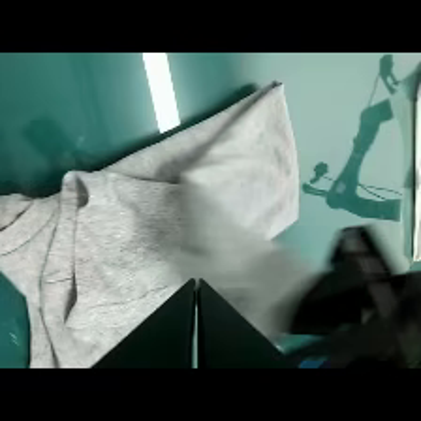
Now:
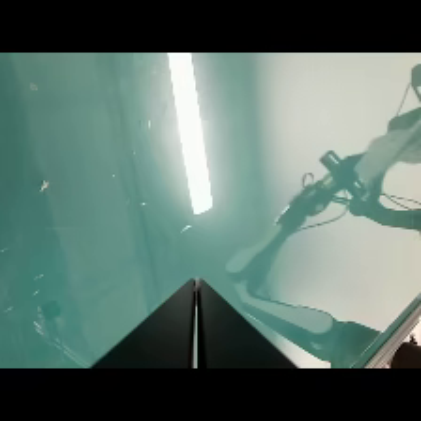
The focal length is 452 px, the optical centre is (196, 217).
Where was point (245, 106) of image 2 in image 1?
[189, 113]
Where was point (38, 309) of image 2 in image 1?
out of view
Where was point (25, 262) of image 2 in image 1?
out of view
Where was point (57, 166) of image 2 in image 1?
out of view
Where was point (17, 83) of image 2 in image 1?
out of view
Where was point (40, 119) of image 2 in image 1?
out of view
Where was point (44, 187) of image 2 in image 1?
out of view
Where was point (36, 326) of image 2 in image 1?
out of view
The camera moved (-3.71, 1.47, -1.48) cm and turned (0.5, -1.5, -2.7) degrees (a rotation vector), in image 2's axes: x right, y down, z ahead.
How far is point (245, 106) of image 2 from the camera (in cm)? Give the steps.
In image 1: (189, 113)
Lens distortion: small
Without the rotation = (189, 113) rotated by (-0.5, 1.5, 2.7) degrees = (206, 117)
Parallax in x = 206 - 245 = -39 px
Pixels from centre = 206 - 196 = 10 px
Depth = (focal length * move right - pixels from centre * move ahead) / parallax = (452 * (-3.71) - 10 * (-1.48)) / (-39) = (-1676.92 - (-14.8)) / (-39) = -1662.12 / (-39) = 42.6 cm
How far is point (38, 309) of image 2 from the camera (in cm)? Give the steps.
In image 1: out of view, so can't triangulate
Depth ≈ 32.2 cm
